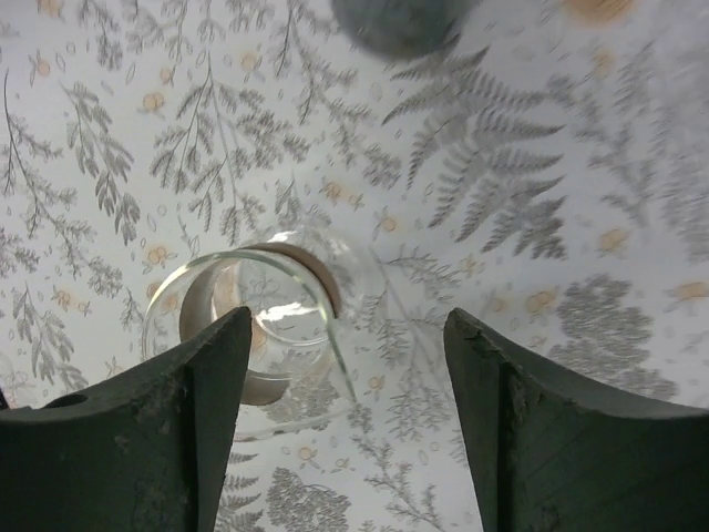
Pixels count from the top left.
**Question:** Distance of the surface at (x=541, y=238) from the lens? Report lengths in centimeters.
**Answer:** 27.7

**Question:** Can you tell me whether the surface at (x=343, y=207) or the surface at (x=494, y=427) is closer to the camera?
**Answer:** surface at (x=494, y=427)

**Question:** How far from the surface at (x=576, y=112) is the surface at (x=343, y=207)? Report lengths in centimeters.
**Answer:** 15.6

